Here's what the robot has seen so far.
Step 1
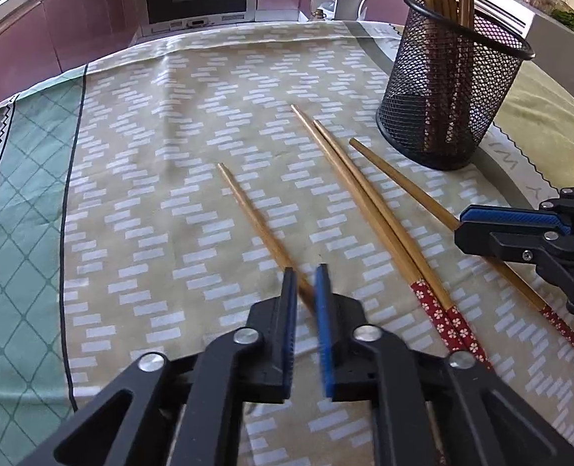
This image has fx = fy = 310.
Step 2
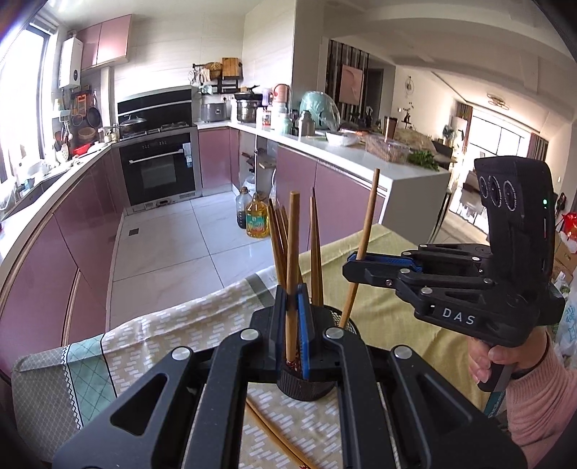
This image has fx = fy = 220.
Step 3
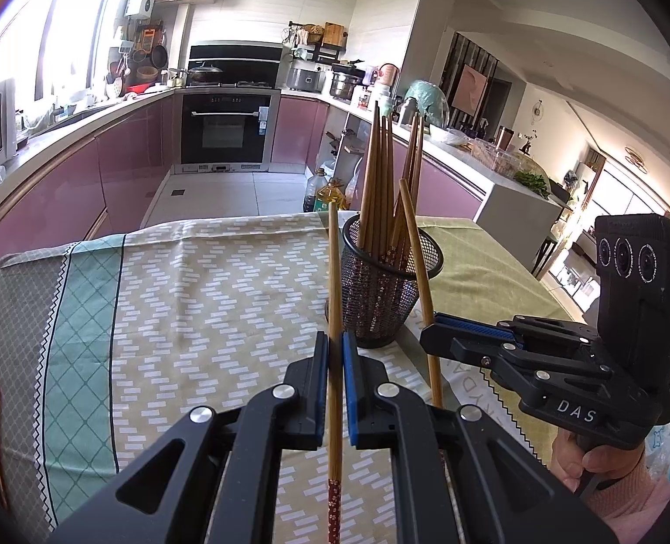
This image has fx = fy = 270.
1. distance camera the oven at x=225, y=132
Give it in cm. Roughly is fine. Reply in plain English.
Maybe 191cm.
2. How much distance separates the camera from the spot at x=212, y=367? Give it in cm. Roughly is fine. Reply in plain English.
I'd say 19cm.
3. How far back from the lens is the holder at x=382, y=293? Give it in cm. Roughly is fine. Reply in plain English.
20cm.
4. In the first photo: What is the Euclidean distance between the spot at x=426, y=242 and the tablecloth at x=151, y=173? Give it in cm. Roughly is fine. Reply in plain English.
roughly 16cm
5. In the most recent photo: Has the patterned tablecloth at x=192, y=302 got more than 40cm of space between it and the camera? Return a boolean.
false
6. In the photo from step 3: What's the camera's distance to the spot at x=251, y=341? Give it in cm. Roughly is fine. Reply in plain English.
I'd say 22cm.
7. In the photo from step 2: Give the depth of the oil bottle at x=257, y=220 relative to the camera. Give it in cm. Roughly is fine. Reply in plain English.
Its depth is about 166cm.
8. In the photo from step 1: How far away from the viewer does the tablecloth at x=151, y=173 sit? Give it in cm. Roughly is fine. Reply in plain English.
17cm from the camera.
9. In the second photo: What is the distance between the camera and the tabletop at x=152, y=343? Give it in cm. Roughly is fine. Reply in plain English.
That's 24cm.
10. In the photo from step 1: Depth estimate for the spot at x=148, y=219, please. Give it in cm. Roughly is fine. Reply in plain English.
It's about 15cm away.
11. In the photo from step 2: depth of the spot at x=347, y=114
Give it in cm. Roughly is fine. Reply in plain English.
Maybe 330cm.
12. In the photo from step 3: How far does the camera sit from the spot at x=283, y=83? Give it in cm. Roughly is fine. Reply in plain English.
Somewhere near 211cm.
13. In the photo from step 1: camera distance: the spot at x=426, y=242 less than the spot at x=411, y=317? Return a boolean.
false
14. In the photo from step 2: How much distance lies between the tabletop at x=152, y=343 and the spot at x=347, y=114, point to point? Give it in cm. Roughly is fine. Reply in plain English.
About 394cm apart.
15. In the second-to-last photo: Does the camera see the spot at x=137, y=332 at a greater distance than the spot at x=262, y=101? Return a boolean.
false
